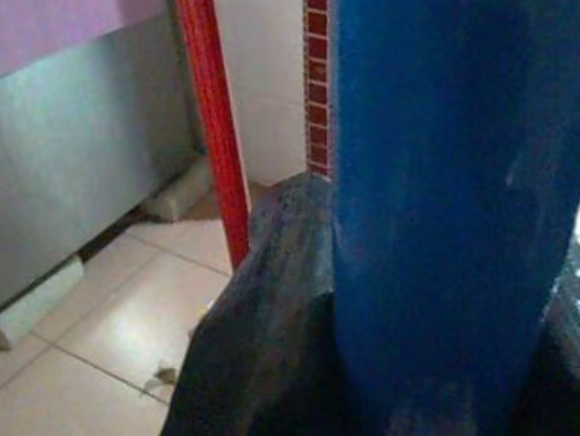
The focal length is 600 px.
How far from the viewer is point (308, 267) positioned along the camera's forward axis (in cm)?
6.7

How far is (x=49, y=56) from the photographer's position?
991mm

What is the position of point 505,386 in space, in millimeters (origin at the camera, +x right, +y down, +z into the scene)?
(22, 17, 60)

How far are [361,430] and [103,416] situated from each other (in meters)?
1.004

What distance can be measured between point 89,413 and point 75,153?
43.4cm

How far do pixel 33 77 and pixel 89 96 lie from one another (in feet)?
0.372

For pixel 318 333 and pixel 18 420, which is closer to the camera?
pixel 318 333

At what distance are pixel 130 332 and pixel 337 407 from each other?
1.089 m

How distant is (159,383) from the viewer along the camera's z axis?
3.347 ft

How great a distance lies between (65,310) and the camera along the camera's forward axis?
1.151m

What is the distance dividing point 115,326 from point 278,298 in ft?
3.638

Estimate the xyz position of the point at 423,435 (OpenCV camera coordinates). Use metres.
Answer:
(0.014, 0.023, 0.063)

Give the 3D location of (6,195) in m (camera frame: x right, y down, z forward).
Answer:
(-0.450, -0.039, 1.008)

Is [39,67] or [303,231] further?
[39,67]

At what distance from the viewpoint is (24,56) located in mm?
953

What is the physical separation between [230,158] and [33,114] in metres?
0.697

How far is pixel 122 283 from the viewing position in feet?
3.909

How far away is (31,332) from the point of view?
111.5cm

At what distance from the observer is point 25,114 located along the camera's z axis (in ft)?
3.256

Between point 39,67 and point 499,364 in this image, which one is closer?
point 499,364

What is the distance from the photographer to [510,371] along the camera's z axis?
0.059 metres
